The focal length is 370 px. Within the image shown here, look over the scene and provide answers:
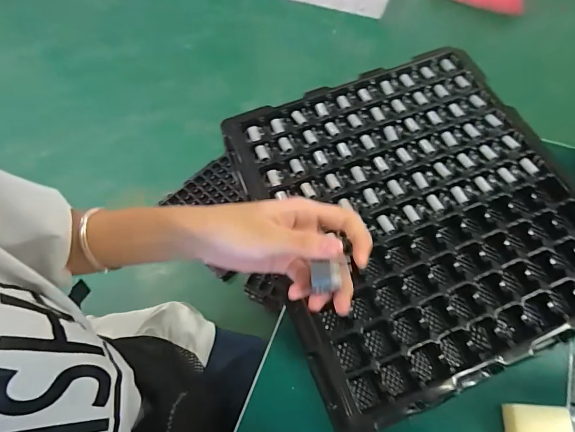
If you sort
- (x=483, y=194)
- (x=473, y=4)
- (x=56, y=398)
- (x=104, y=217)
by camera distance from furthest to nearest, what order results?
(x=473, y=4) > (x=483, y=194) > (x=104, y=217) > (x=56, y=398)

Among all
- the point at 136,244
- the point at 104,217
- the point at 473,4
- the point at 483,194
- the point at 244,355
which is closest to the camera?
the point at 136,244

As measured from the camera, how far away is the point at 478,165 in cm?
43.7

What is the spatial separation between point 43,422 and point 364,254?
0.226m

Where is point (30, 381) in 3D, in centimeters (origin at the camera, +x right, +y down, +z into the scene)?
(-15.3, 9.9, 22.9)

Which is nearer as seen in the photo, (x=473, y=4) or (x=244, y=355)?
(x=244, y=355)

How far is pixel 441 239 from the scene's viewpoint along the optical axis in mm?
397

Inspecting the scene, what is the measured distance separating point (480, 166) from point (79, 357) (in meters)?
0.444

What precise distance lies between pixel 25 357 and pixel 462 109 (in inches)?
20.25

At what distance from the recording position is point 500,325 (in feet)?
1.139

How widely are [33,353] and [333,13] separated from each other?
1.985m

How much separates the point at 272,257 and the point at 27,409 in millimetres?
171

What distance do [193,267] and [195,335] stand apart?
2.407 feet

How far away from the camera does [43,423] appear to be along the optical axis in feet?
0.759

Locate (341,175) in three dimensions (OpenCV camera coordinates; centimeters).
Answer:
(6.6, -4.9, 44.6)

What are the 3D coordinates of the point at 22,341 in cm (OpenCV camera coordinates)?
(-15.8, 7.6, 23.2)

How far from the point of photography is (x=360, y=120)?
491mm

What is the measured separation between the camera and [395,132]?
0.472 m

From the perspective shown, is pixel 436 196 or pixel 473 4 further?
pixel 473 4

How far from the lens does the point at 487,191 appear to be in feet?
1.395

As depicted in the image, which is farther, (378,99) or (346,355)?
(378,99)

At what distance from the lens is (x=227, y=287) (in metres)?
1.202

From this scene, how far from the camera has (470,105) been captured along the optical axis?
0.480m
